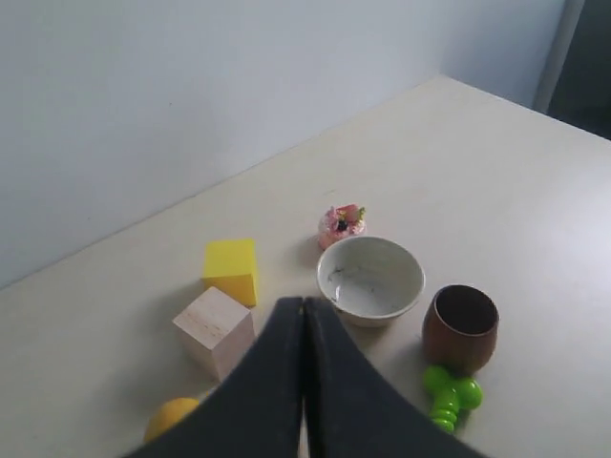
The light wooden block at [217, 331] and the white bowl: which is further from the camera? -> white bowl
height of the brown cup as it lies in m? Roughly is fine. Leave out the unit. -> 0.08
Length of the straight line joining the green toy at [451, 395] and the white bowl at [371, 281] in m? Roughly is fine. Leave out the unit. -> 0.17
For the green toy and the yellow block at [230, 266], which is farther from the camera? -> yellow block
